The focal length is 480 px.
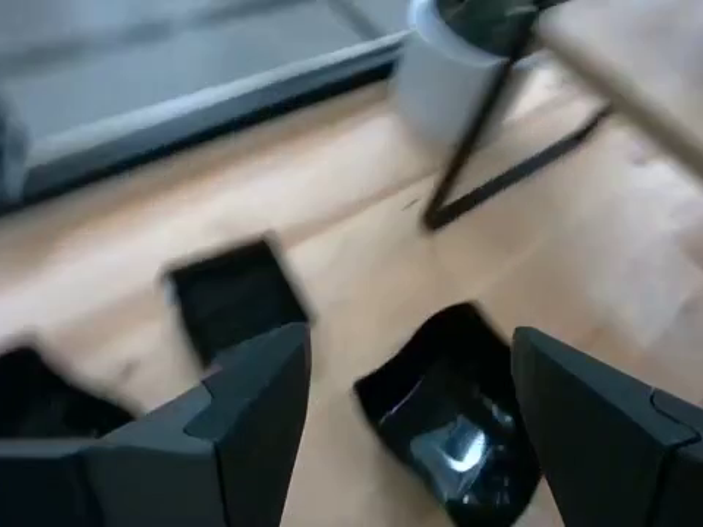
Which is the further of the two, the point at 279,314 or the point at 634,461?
the point at 279,314

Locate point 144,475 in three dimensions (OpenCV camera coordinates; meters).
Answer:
(-0.018, 0.018, 0.041)

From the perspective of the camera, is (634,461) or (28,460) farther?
(634,461)

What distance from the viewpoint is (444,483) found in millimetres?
225

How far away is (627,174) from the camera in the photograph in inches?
15.22

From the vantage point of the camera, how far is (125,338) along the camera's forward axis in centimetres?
24.9

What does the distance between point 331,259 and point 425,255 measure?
62 millimetres

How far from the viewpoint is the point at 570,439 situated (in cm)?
7.9

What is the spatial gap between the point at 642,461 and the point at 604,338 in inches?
10.53

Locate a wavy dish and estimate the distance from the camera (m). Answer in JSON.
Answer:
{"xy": [456, 425], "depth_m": 0.246}

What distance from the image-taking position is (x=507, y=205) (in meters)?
0.347

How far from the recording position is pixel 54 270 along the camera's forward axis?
0.857 ft

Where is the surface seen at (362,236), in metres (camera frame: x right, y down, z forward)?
(0.008, -0.017, 0.307)

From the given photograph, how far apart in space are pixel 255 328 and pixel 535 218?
0.219m

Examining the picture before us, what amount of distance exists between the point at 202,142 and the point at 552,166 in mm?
269

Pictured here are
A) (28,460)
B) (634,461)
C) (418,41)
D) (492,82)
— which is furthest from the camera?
(418,41)

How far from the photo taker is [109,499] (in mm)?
37

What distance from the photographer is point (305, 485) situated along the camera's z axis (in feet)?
0.738
